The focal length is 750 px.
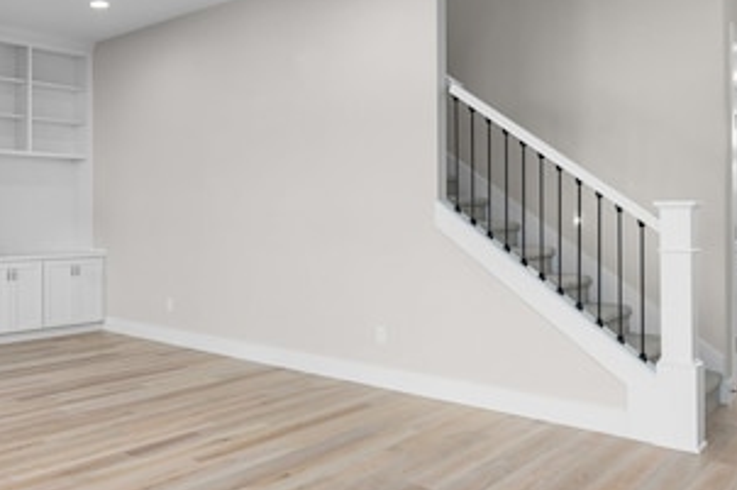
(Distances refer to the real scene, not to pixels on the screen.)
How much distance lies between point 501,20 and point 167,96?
2.83m

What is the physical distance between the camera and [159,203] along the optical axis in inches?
257

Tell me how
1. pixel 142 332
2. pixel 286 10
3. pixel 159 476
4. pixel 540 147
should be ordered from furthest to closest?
pixel 142 332
pixel 286 10
pixel 540 147
pixel 159 476

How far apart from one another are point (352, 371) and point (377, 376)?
0.20m

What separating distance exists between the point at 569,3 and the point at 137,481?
428cm

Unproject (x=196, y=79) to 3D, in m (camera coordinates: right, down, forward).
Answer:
(-1.48, -1.43, 6.22)

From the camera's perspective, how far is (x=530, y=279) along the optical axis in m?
4.60

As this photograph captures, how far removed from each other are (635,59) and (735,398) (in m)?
2.20

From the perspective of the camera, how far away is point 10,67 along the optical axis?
6.60 m

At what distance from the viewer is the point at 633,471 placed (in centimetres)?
375

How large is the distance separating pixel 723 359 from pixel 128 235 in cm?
472

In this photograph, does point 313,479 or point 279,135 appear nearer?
point 313,479

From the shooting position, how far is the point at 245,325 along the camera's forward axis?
5.96 metres

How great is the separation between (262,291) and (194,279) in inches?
32.1

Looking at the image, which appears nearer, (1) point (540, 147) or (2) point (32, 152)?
(1) point (540, 147)

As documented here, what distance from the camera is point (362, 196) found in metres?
5.24

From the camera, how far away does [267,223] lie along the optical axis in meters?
5.78

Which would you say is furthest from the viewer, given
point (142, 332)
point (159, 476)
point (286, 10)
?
point (142, 332)

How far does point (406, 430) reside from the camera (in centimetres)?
420

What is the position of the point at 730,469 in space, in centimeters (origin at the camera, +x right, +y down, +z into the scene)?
(158, 101, 388)

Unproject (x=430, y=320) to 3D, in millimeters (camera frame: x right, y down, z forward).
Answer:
(352, 473, 4963)

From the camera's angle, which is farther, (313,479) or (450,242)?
(450,242)

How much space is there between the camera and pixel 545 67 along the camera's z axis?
18.5ft
